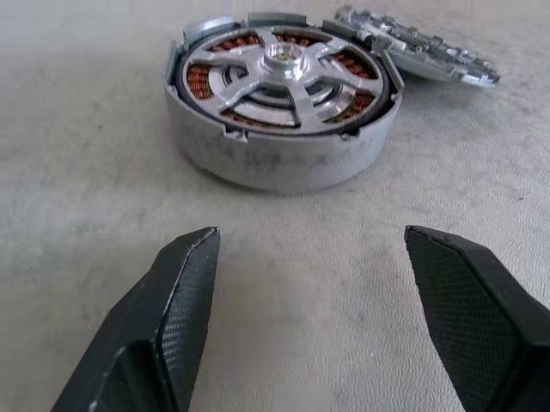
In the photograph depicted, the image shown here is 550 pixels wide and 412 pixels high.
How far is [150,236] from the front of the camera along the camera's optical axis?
103 mm

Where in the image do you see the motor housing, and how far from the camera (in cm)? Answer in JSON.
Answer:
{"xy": [280, 102], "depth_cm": 12.0}

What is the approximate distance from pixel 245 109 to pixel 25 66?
0.396 ft

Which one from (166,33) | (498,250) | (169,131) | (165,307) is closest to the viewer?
(165,307)

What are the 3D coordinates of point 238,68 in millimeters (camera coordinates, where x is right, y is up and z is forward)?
(-14, 55, 131)

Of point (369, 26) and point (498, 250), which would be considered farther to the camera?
point (369, 26)

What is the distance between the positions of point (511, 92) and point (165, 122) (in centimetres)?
17.5

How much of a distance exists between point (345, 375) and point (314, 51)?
12.0cm

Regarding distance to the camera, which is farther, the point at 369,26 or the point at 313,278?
the point at 369,26

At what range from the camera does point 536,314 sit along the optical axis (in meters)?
0.06

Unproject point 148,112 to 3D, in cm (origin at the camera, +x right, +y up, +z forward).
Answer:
(-5.4, 4.1, 14.3)

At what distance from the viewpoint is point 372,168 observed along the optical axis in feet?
0.43

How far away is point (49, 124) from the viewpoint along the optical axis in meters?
0.13

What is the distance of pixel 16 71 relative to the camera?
154 mm

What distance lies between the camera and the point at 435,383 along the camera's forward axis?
0.08 m

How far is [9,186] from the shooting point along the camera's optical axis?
112mm

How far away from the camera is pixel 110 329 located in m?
0.06

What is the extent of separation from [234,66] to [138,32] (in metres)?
0.09
